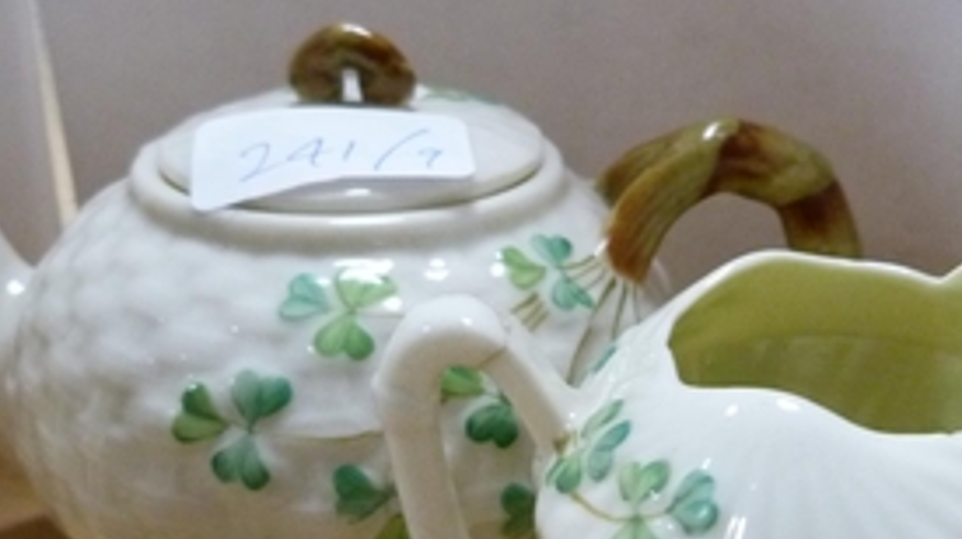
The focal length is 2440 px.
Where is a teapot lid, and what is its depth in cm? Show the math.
Position in the image: (372, 92)
Edge pixels: (166, 134), (547, 141)
Size in pixels = √((547 − 166)² + (141 − 134)²) = 381 px
Actual size ≈ 7.7 cm
Distance = focal length × actual size / size in pixels = 2440 × 7.7 / 381 = 49.3 cm
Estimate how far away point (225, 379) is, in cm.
45.7
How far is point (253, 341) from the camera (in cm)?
45.7
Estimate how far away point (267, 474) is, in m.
0.457
